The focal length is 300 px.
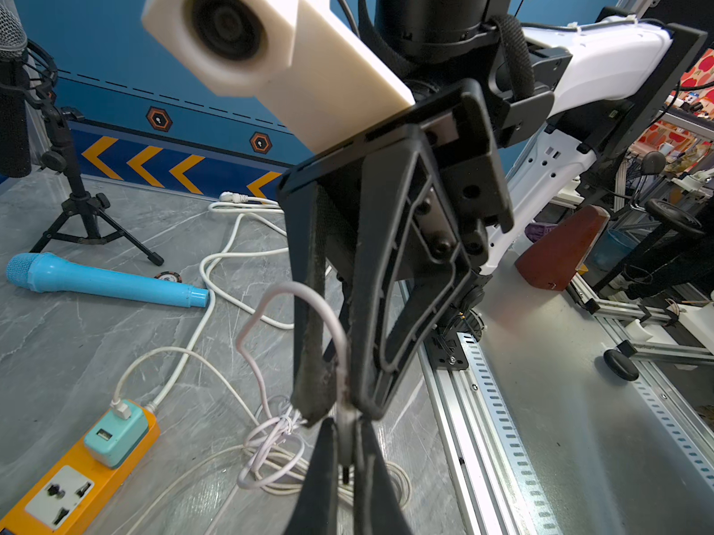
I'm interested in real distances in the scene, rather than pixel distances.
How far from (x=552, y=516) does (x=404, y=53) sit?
529 millimetres

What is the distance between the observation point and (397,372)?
4.07 inches

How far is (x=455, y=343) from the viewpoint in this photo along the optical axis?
543 millimetres

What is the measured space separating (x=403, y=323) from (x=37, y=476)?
0.396 metres

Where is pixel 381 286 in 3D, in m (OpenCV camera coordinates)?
(0.007, 0.006, 0.093)

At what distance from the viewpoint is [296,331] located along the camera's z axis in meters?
0.103

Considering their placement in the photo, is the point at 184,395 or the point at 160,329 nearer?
the point at 184,395

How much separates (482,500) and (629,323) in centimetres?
67.6

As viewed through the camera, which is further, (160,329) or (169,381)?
(160,329)

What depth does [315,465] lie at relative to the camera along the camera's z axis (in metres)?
0.072

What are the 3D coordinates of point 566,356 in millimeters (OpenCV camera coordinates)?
(423, 169, 624)

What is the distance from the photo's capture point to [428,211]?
114 millimetres

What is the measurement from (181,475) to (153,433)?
0.166ft

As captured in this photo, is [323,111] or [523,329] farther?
[523,329]

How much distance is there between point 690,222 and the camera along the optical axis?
1.907 meters

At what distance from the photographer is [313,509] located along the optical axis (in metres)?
0.061

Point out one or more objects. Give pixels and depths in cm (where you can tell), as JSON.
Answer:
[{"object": "blue microphone", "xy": [105, 282], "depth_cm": 39.6}, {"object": "orange power strip", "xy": [81, 481], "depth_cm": 26.3}, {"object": "thin white cable", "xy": [292, 288]}, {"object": "teal charger", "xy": [114, 433], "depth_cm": 25.6}]

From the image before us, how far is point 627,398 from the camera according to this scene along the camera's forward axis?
1.959 feet
